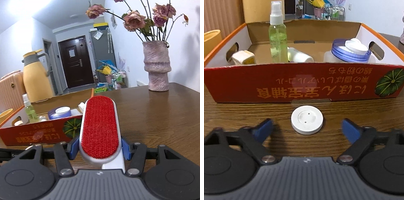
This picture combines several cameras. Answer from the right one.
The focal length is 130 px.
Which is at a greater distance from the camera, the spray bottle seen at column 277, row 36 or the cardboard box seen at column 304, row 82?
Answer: the spray bottle
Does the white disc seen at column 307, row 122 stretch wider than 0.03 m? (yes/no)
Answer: yes
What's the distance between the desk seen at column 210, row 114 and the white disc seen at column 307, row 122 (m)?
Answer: 0.156 m
